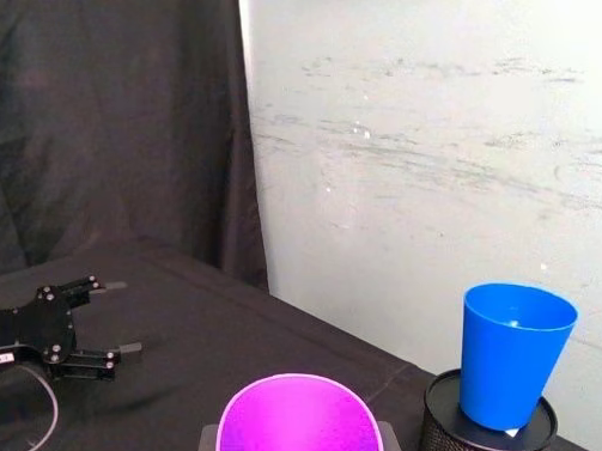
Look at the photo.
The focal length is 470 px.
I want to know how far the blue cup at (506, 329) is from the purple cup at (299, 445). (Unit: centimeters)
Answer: Roughly 16.0 centimeters.
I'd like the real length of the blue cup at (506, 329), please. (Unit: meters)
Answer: close to 0.096 meters
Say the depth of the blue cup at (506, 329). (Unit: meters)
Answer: That's 0.266 meters.
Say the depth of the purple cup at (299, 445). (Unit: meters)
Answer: I'd say 0.172 meters.
